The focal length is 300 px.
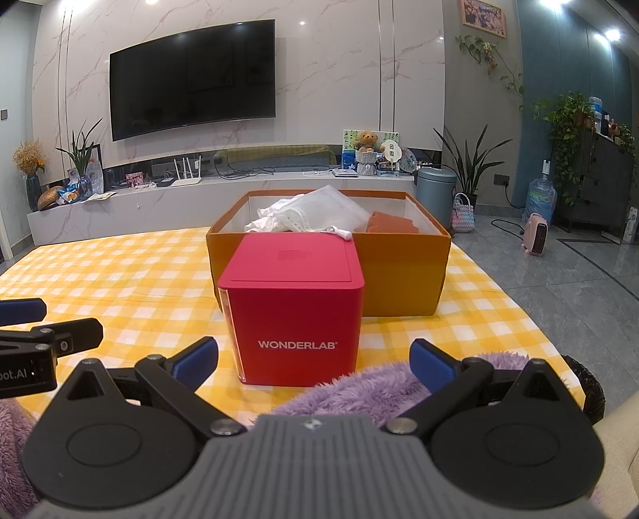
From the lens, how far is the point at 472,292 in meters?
0.417

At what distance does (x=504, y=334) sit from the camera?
1.074ft

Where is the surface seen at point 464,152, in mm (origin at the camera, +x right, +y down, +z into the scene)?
(1094, -864, 1899)

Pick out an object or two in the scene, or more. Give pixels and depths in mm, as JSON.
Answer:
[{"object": "red box", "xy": [295, 303], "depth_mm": 229}]

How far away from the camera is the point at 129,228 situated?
1.770m

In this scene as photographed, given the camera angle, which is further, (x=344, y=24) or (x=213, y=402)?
(x=344, y=24)

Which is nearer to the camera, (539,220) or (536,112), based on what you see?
(539,220)

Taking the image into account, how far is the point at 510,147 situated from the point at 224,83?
84.62 inches

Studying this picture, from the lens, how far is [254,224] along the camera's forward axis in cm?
39.2

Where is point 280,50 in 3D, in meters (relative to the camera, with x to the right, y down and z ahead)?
(-0.232, -1.401, 1.533)

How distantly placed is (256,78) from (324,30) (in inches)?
22.35

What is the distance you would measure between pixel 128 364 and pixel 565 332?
1.344 m

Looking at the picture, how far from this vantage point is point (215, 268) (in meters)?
0.349

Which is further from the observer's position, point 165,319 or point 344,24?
point 344,24

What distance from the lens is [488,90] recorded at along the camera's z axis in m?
1.659

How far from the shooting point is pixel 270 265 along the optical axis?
0.255 meters

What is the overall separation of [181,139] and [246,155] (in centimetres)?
48.0

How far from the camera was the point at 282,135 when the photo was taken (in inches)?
71.50
